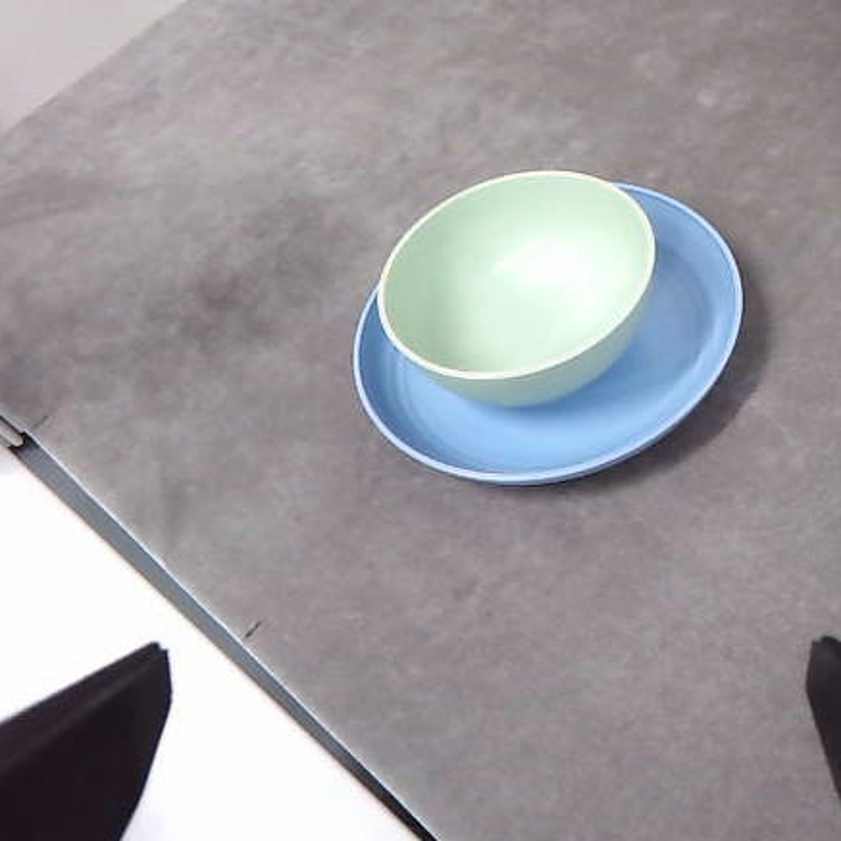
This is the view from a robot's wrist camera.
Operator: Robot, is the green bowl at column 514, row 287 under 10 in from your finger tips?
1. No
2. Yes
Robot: 1
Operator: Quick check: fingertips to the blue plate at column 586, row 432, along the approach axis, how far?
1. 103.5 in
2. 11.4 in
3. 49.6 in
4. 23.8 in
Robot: 2
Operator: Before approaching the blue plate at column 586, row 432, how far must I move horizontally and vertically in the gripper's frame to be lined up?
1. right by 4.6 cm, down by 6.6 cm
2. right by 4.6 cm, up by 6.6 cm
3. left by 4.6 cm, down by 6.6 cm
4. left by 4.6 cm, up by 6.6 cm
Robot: 1
